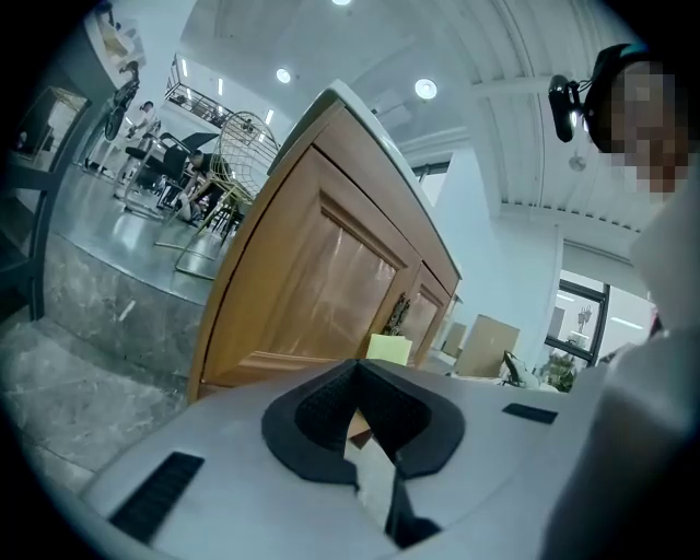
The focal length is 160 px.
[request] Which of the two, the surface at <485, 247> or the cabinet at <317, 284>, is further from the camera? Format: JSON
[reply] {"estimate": "surface at <485, 247>"}
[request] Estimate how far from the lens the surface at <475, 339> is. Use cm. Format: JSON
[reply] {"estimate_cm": 179.7}
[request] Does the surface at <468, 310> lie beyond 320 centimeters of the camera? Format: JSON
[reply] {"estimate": false}
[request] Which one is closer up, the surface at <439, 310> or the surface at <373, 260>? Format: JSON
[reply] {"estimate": "surface at <373, 260>"}
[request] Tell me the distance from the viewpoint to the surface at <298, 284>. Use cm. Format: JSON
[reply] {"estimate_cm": 17.7}
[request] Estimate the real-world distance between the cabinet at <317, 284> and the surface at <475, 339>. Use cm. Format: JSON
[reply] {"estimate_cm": 241.4}
